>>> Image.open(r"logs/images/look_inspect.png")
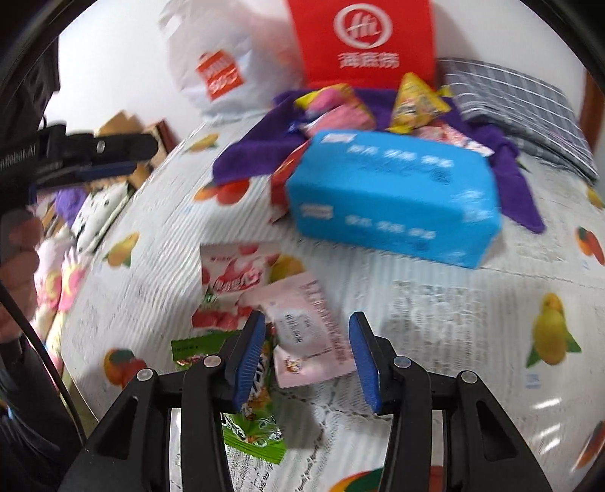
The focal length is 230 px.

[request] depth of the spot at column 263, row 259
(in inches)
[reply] 6.9 inches
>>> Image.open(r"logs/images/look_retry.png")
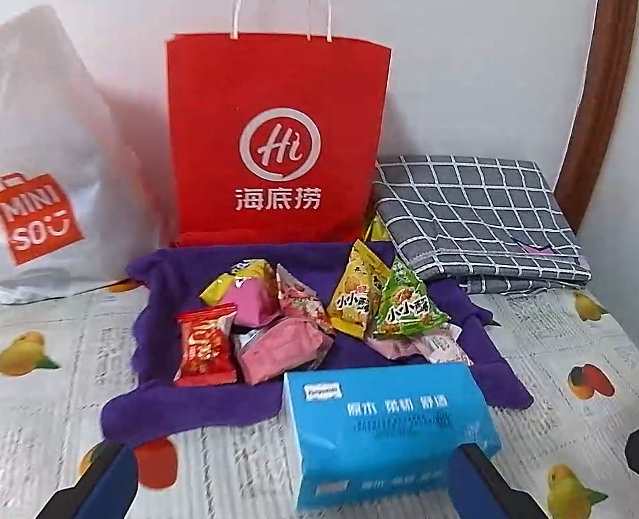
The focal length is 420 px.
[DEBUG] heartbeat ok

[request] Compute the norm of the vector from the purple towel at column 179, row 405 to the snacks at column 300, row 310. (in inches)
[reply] 5.6 inches
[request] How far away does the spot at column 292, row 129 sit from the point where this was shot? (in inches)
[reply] 16.5 inches
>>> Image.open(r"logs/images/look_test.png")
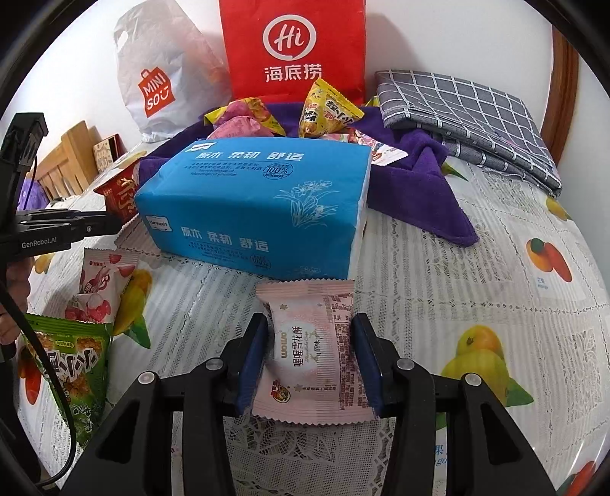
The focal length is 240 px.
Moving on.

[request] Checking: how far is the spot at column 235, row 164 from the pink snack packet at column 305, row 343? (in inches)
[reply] 4.2 inches
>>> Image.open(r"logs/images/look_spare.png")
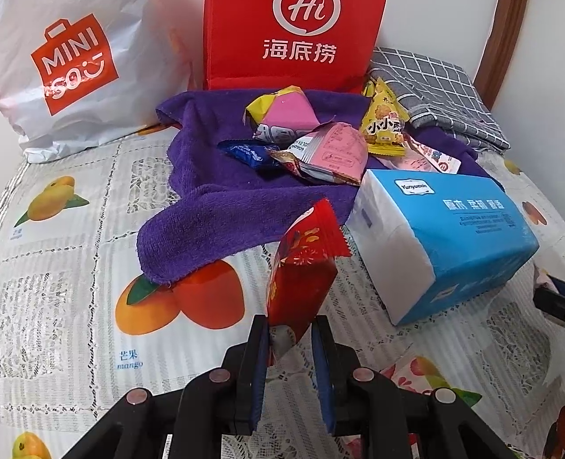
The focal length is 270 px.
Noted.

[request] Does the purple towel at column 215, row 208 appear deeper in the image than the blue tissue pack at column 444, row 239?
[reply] yes
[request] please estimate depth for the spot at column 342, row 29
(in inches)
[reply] 10.9 inches
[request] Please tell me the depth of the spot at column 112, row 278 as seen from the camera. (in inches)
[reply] 6.1 inches
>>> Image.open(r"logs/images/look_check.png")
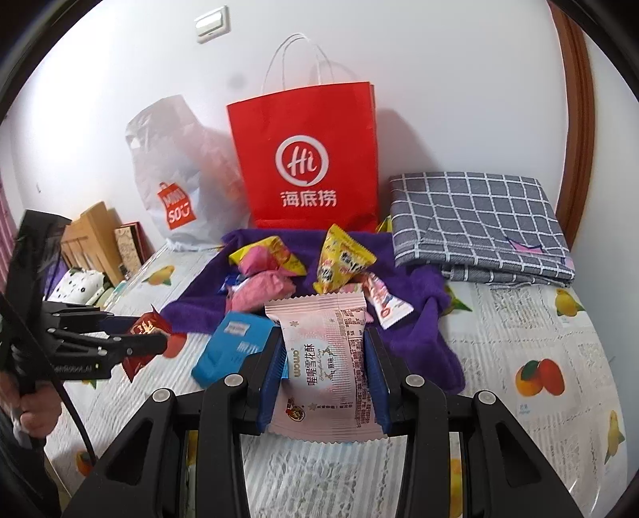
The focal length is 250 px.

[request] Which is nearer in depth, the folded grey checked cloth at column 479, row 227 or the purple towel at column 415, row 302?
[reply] the purple towel
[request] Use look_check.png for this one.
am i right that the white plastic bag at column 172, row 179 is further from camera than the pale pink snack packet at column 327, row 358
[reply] yes
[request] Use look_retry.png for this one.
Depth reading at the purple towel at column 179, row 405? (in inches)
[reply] 11.5 inches
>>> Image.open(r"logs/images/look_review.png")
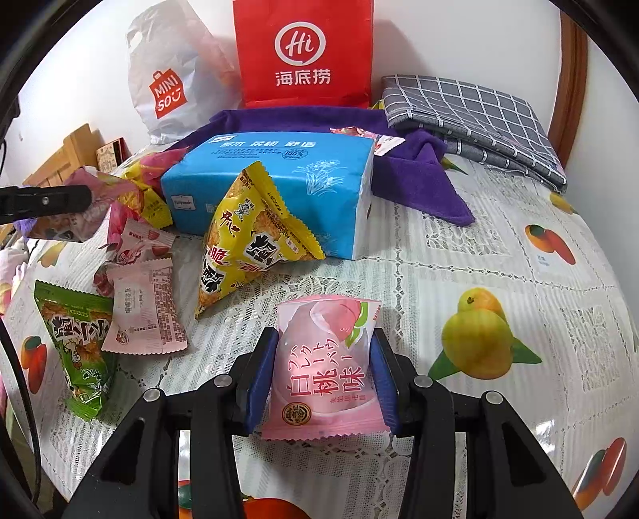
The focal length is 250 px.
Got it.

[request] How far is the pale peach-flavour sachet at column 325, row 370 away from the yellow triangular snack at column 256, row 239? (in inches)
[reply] 2.9 inches
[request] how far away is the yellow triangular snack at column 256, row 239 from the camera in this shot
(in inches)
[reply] 5.0 inches
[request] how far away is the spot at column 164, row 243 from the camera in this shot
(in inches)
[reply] 6.4 inches
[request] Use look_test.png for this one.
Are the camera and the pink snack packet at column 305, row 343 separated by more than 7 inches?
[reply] no
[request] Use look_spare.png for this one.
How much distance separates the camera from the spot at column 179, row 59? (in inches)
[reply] 10.5 inches
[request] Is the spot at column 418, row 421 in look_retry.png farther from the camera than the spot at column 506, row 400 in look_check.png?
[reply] yes
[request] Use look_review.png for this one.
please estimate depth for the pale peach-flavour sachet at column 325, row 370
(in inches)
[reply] 3.8 inches
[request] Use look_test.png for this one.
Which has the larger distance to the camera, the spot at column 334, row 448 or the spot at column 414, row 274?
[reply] the spot at column 414, row 274
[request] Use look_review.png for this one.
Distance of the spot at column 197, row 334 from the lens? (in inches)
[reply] 5.0 inches
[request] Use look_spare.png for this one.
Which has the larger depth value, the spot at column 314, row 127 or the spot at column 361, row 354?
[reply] the spot at column 314, row 127
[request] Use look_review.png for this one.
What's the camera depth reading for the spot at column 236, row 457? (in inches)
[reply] 3.3 inches
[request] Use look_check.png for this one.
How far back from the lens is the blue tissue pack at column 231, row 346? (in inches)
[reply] 8.2 inches
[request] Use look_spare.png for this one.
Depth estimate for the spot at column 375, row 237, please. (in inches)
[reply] 6.6 inches
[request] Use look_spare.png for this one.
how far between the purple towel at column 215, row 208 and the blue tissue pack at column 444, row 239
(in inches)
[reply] 5.3 inches
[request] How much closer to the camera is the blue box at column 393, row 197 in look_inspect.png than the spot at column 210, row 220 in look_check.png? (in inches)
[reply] 11.3 inches
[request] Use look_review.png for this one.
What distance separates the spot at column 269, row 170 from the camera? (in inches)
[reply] 5.3 inches
